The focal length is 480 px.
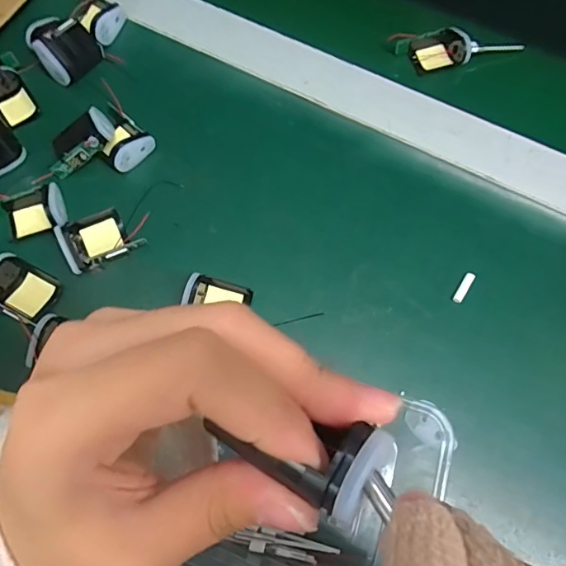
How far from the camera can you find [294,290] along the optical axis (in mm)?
337

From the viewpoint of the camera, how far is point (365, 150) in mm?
375

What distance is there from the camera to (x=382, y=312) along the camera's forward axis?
1.076 ft

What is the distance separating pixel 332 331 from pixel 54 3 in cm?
39.1

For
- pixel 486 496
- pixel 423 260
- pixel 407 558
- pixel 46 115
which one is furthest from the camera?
pixel 46 115

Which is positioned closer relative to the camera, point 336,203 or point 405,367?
point 405,367

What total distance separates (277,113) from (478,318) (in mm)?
222

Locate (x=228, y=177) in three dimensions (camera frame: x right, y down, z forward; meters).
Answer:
(-0.042, -0.081, 0.371)

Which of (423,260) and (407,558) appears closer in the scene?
(407,558)

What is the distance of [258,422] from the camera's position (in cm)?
10.0

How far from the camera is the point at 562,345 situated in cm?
31.9

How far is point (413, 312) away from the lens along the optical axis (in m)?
0.328

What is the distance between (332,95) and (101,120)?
0.596 ft

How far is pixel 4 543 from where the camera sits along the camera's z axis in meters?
0.128

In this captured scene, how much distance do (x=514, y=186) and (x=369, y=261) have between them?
0.416 feet

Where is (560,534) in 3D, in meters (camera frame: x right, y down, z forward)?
(0.162, 0.147, 0.280)

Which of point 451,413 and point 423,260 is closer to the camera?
point 451,413

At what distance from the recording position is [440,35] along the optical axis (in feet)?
1.335

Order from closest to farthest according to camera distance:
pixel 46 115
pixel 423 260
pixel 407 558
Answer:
1. pixel 407 558
2. pixel 423 260
3. pixel 46 115

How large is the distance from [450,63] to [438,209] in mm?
141

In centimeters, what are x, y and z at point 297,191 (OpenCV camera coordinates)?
(1.1, -7.0, 36.7)

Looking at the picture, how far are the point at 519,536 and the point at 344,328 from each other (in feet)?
0.519

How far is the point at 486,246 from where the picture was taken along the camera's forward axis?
1.120 ft
